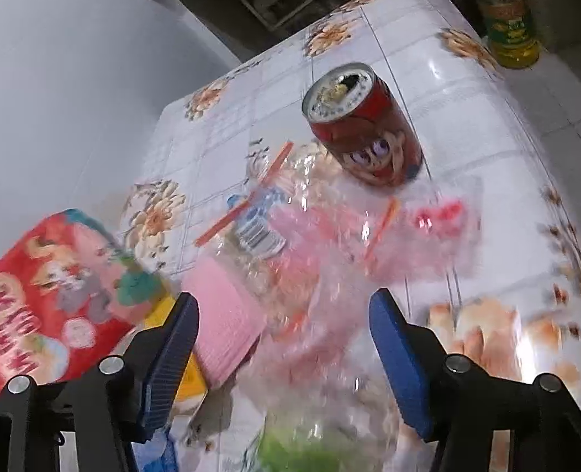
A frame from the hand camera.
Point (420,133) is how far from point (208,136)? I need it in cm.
34.9
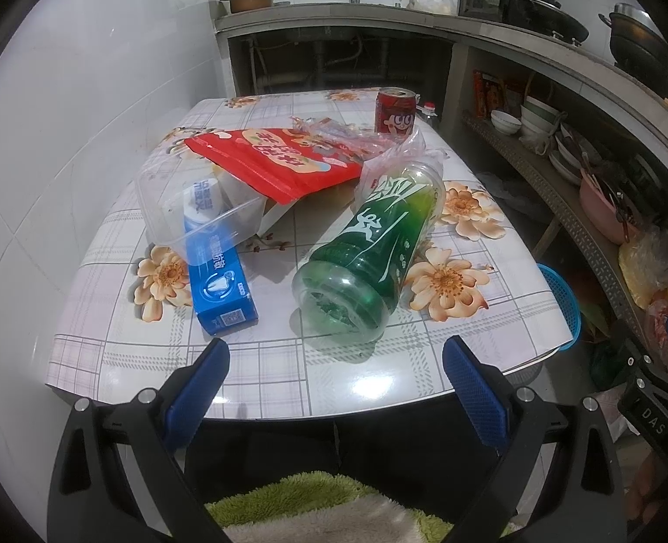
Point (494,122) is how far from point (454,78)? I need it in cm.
29.0
